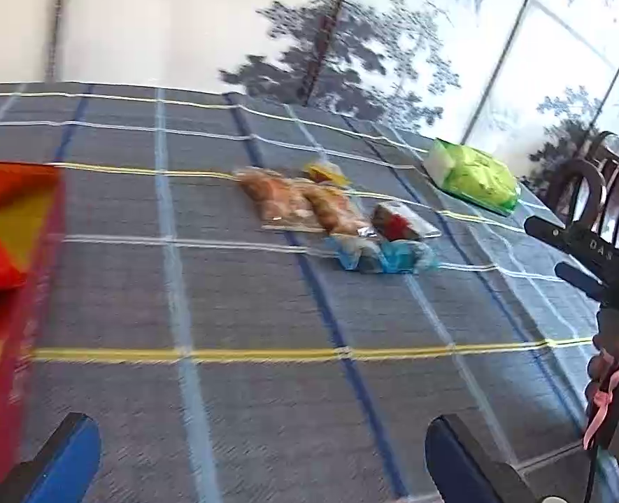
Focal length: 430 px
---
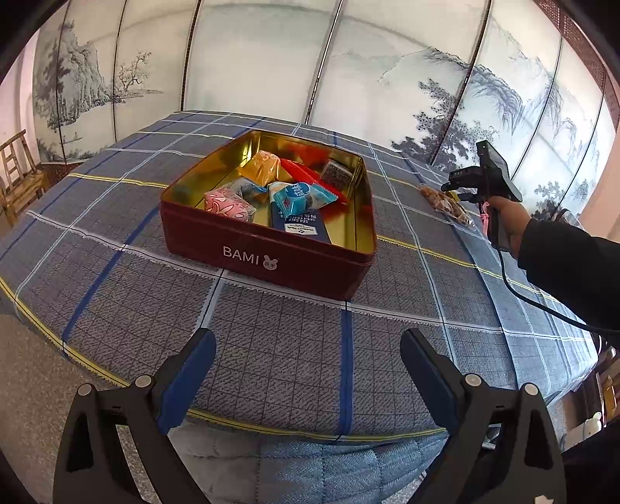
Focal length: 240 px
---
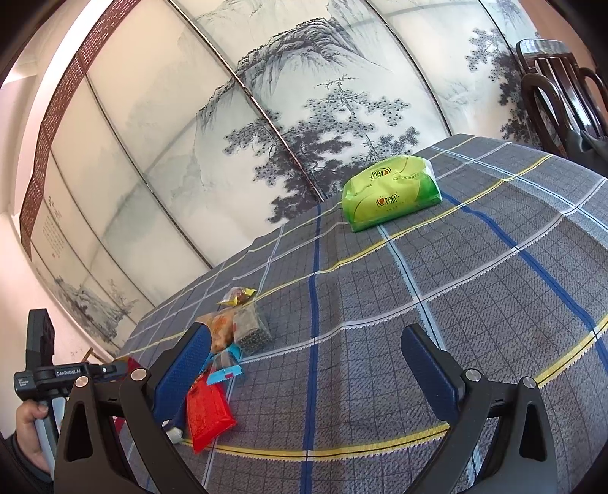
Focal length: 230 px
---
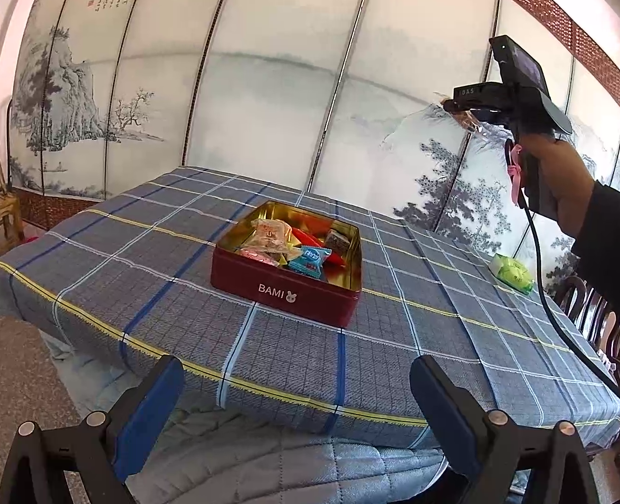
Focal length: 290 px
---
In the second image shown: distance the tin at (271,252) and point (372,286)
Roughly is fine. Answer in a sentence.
My estimate is 10 cm.
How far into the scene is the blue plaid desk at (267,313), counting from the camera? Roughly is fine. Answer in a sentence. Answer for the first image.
The camera is 29 cm from the blue plaid desk at (267,313).
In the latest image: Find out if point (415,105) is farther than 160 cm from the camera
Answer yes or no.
no
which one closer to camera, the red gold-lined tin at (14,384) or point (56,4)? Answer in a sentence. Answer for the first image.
The red gold-lined tin at (14,384) is nearer the lens.
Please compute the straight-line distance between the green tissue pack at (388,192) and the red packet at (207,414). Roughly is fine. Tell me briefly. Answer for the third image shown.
33 cm or so.
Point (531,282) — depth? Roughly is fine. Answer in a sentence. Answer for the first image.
Its depth is about 48 cm.
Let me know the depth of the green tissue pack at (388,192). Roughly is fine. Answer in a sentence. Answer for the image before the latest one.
Its depth is about 28 cm.
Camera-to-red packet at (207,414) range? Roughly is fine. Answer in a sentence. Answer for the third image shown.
I'd estimate 18 cm.
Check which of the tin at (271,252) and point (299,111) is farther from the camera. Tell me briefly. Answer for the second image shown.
Point (299,111), I'd say.
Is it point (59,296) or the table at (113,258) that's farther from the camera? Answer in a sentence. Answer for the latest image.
It would be the table at (113,258).
